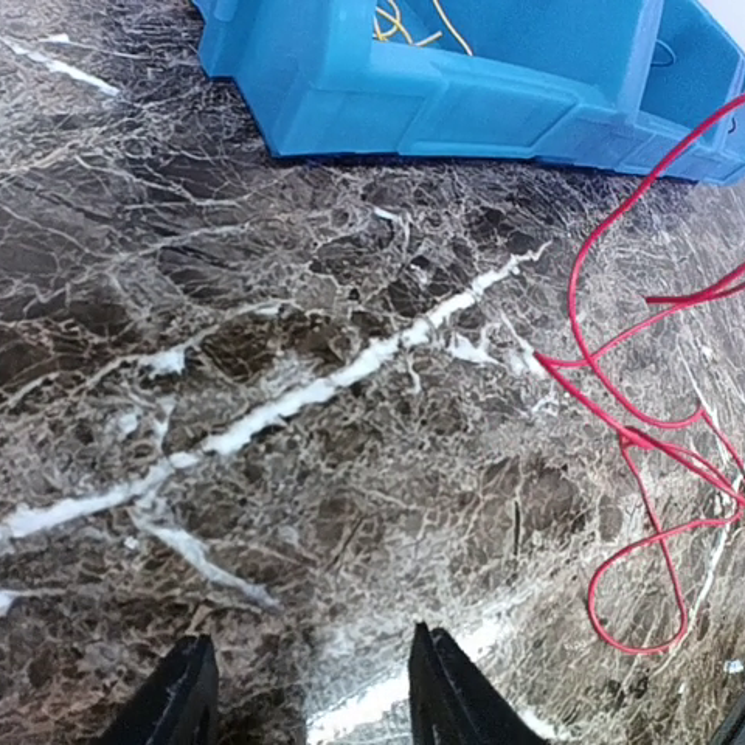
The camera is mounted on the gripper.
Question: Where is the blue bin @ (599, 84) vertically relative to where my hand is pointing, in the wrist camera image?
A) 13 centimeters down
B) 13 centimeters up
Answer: B) 13 centimeters up

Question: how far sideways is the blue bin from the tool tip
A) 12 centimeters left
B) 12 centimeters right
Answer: B) 12 centimeters right

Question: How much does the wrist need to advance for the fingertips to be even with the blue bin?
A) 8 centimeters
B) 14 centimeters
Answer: B) 14 centimeters

